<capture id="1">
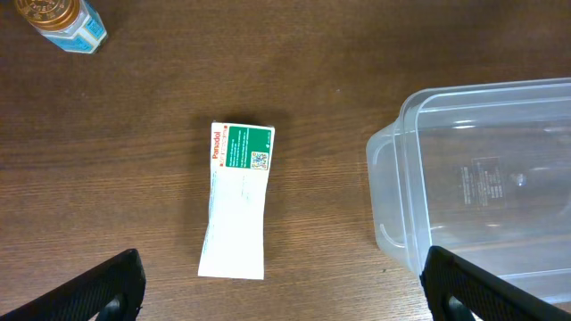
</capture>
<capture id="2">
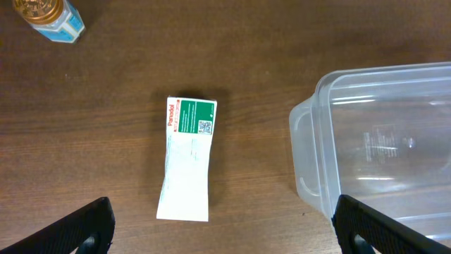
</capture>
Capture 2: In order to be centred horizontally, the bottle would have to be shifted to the right.
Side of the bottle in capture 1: left.
